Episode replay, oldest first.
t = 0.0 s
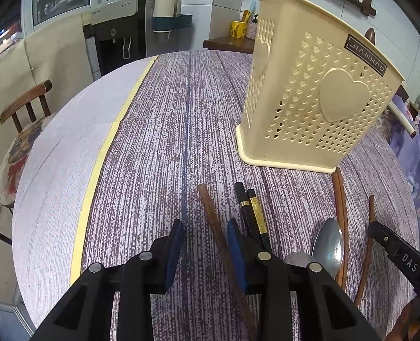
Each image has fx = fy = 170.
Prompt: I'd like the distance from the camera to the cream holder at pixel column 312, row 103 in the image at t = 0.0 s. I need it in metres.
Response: Somewhere near 0.109 m.

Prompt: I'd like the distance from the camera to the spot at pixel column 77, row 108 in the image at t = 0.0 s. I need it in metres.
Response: Approximately 0.214 m.

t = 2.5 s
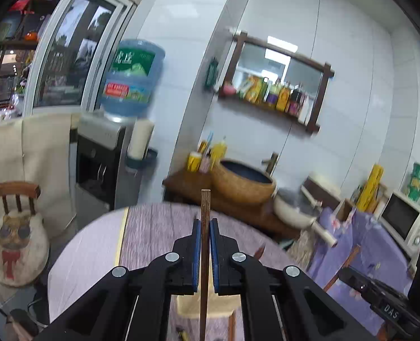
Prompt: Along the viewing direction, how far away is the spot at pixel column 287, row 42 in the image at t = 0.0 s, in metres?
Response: 0.074 m.

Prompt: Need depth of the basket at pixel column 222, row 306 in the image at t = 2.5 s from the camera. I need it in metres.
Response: I'd estimate 0.266 m.

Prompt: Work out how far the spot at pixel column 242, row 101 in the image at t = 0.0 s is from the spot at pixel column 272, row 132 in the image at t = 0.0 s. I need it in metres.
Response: About 0.129 m, straight-line.

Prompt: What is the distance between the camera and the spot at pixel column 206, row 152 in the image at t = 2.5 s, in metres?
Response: Depth: 1.197 m.

